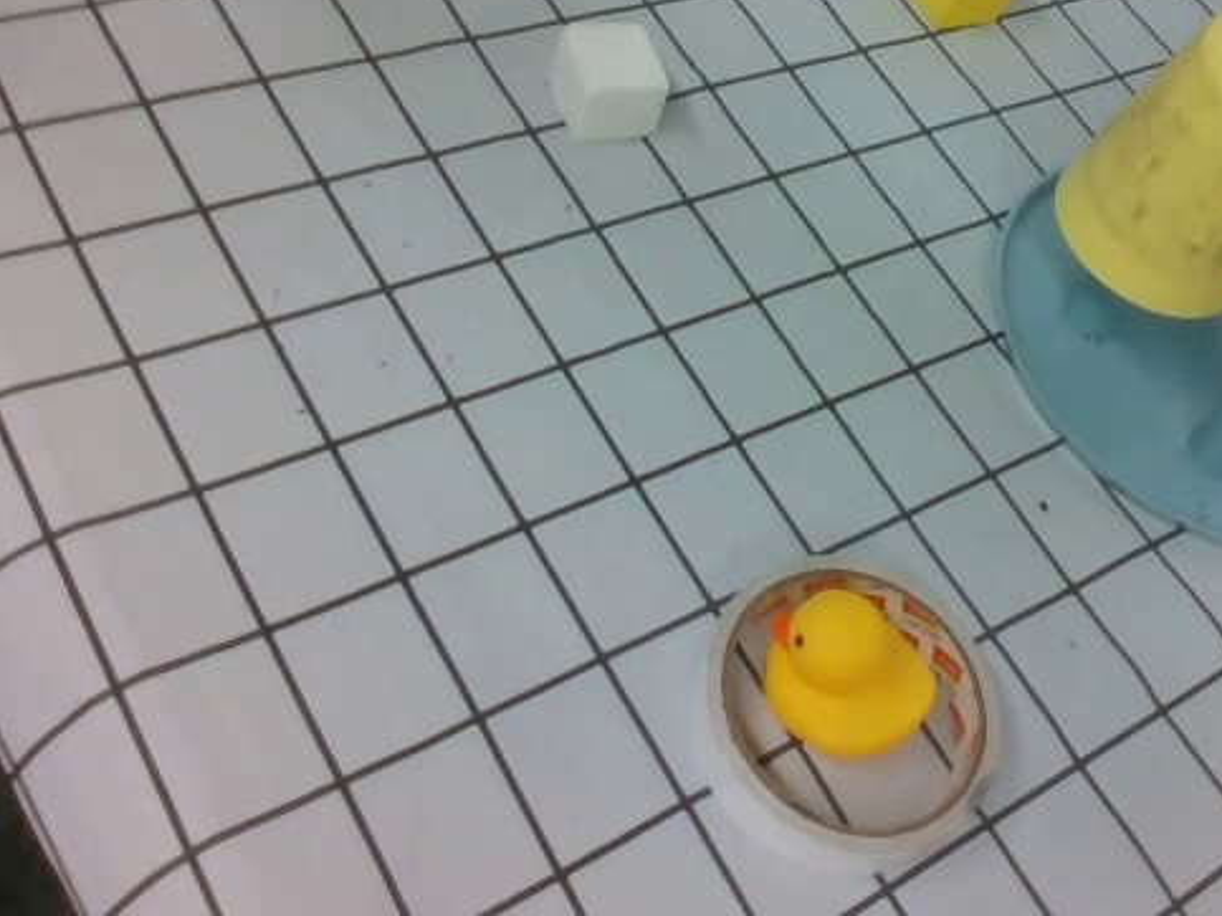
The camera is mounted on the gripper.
Question: Size comparison in the real world: which is bigger, the yellow cup or the yellow duck?
Answer: The yellow cup

Question: The yellow cup is where the yellow duck has to end up. Which way does it move, left or right?
Answer: Right

Question: Which direction in the image, down or up, should the yellow cup be moved toward the yellow duck?
Answer: Down

